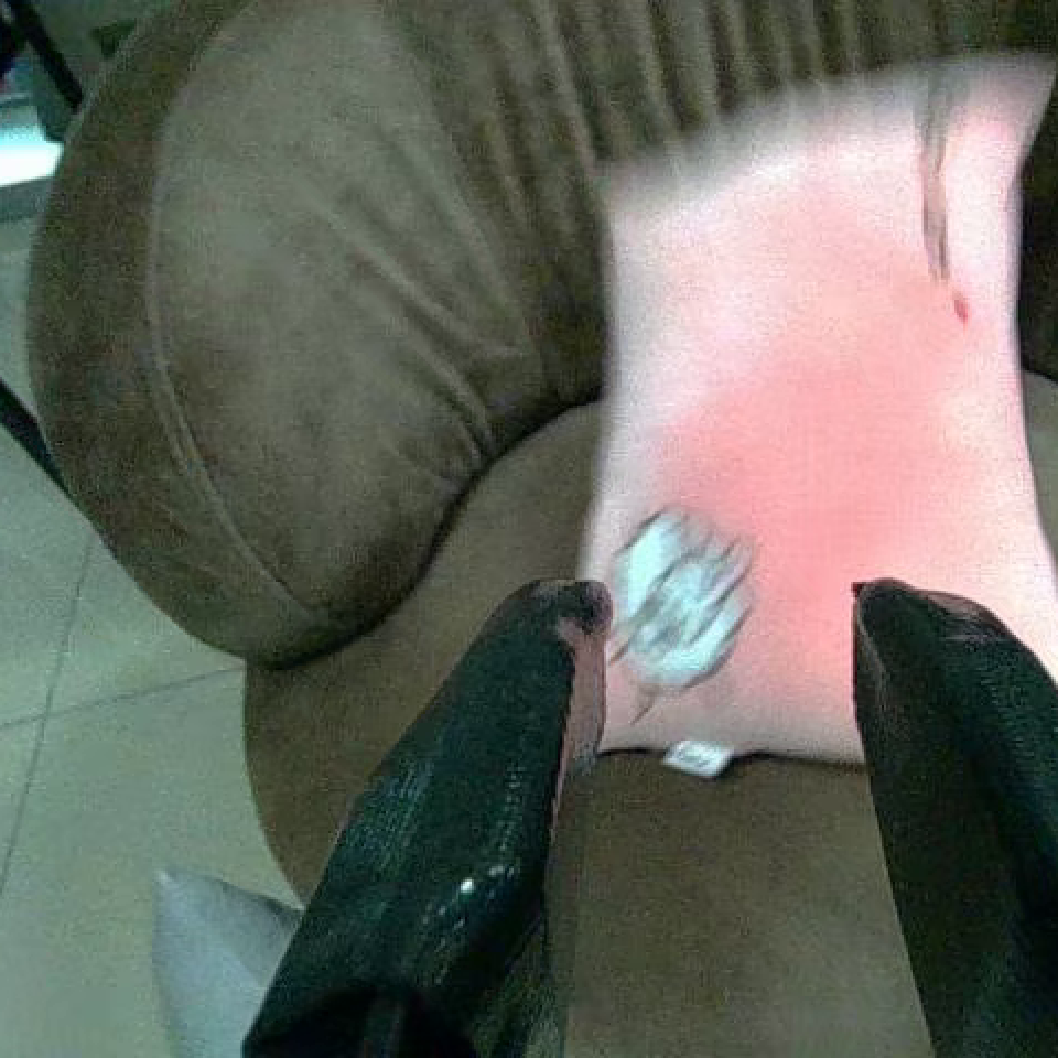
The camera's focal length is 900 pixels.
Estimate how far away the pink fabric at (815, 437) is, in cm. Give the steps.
True span ~ 22.8 cm
Endpoints: (601, 462), (1021, 414)
Span in the image = sqrt((1021 - 601)**2 + (462 - 414)**2) = 423 px
Distance = focal length * true span / span in the image = 900 * 22.8 / 423 = 48.5 cm
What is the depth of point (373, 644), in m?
0.57
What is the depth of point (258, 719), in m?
0.57
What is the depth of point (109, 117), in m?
0.47
